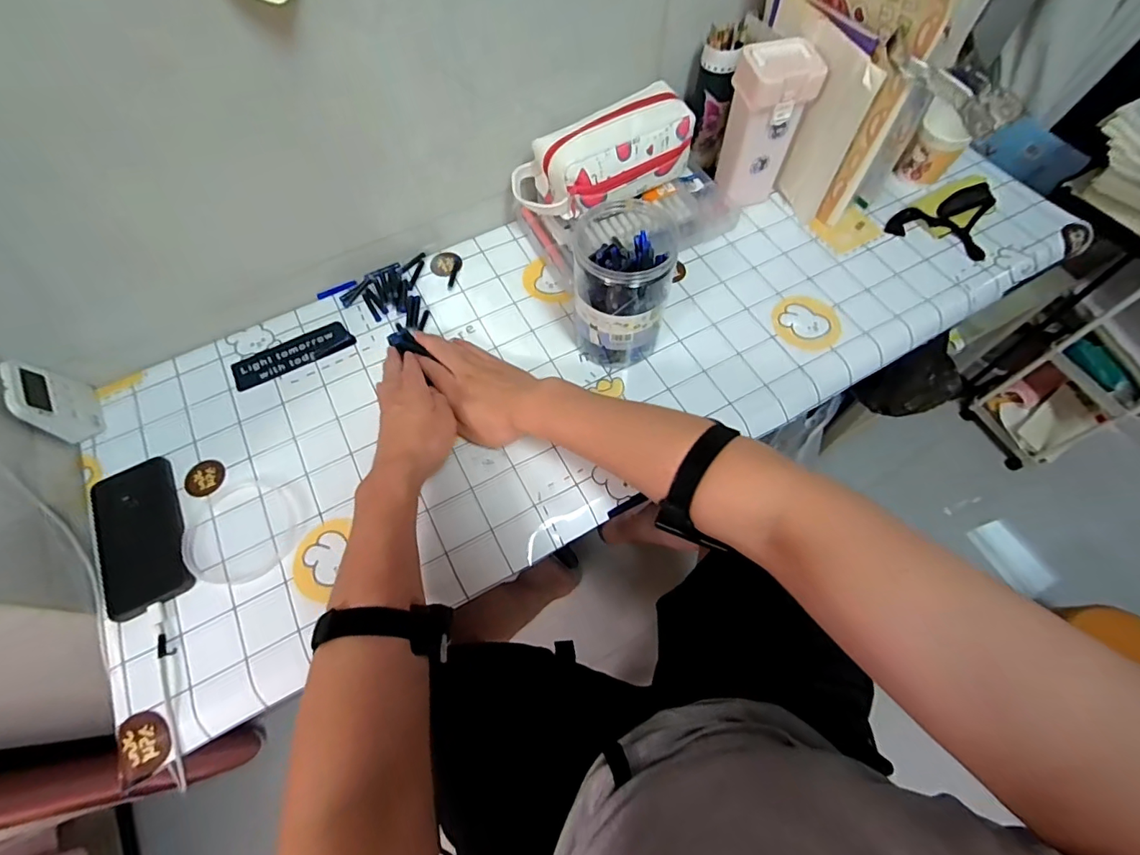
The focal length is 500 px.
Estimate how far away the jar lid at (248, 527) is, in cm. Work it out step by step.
Edges: (184, 535), (296, 535)
True size parallel to the image plane ≈ 11.0 cm
Size in the image = 296 − 184 = 112 px
Distance = focal length × true size / size in the image = 500 × 11.0 / 112 = 49.1 cm
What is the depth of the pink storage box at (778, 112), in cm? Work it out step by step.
Edges: (803, 38), (725, 199)
True size parallel to the image plane ≈ 22.3 cm
Size in the image = √((803 − 725)² + (199 − 38)²) = 179 px
Distance = focal length × true size / size in the image = 500 × 22.3 / 179 = 62.3 cm
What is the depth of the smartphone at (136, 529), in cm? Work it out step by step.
Edges: (117, 472), (144, 612)
True size parallel to the image plane ≈ 13.8 cm
Size in the image = √((144 − 117)² + (612 − 472)²) = 143 px
Distance = focal length × true size / size in the image = 500 × 13.8 / 143 = 48.3 cm
